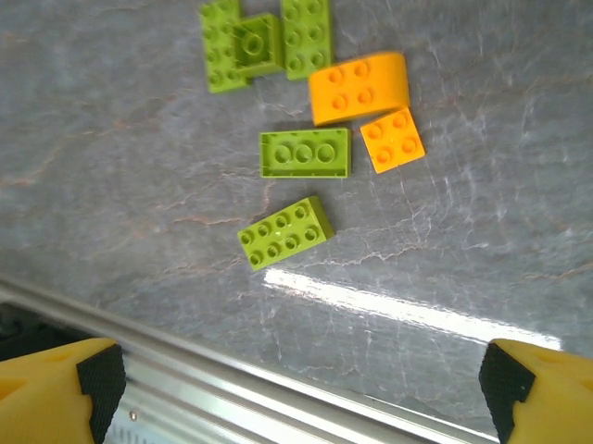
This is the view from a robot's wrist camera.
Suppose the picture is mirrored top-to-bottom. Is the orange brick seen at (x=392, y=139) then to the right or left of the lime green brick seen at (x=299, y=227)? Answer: right
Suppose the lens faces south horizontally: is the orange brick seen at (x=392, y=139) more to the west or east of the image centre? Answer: west
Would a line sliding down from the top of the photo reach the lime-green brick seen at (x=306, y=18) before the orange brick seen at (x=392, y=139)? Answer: yes
